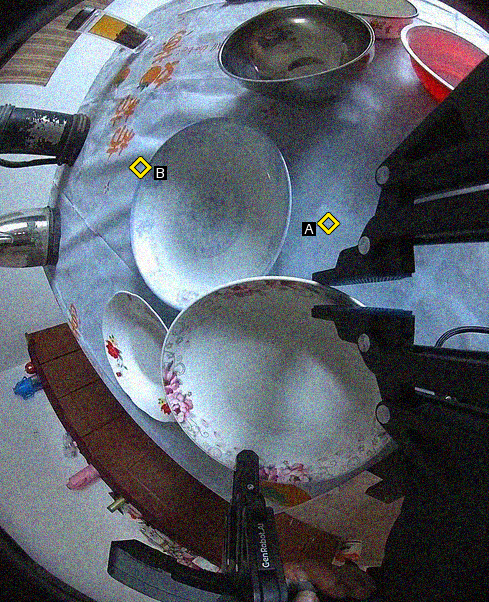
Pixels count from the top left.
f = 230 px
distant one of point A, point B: point B
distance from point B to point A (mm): 247
